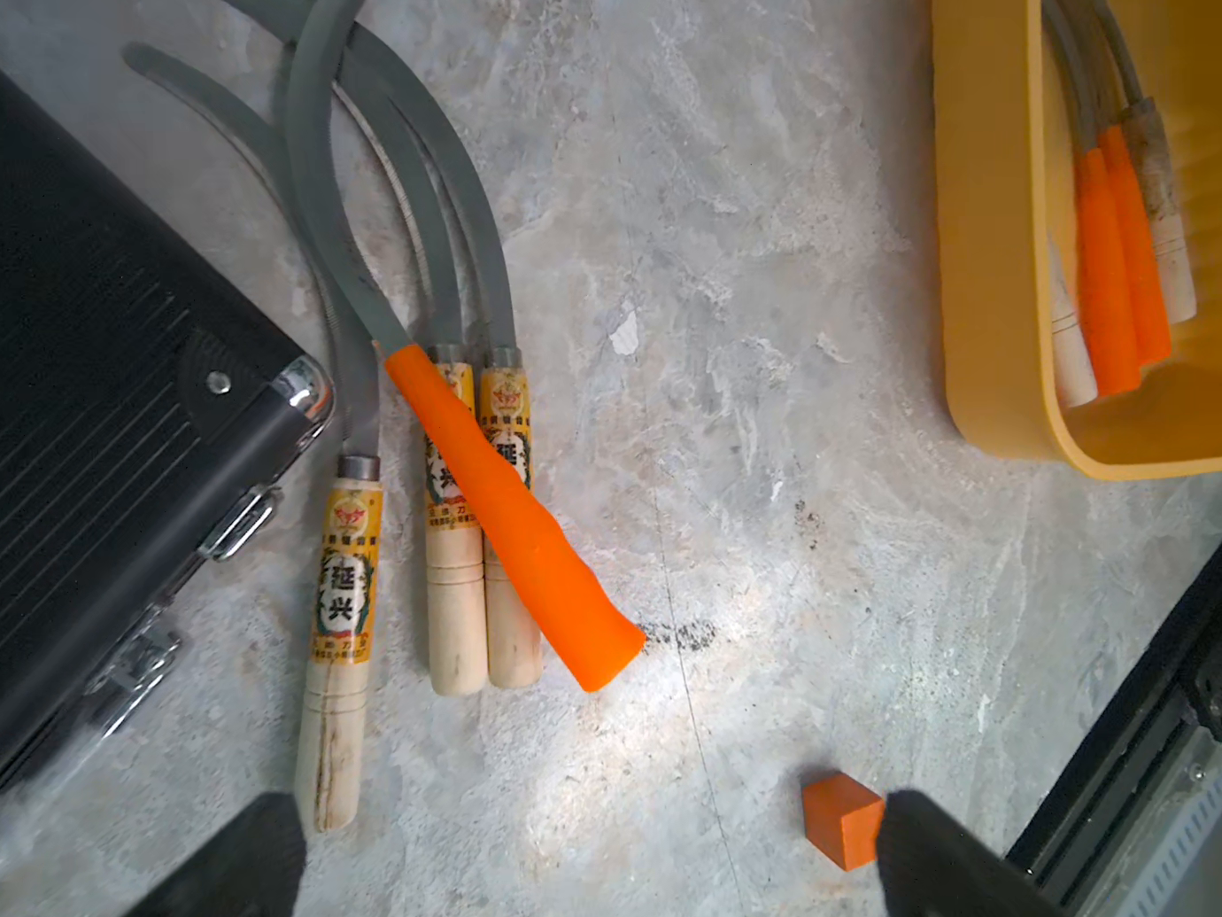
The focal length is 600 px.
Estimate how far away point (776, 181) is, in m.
0.315
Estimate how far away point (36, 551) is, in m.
0.164
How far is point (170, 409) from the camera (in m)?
0.173
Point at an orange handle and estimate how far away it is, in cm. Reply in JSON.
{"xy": [595, 639], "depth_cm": 23.3}
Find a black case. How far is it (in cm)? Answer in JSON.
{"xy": [5, 454], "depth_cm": 16.2}
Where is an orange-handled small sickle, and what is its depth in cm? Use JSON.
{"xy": [1103, 292], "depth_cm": 38.4}
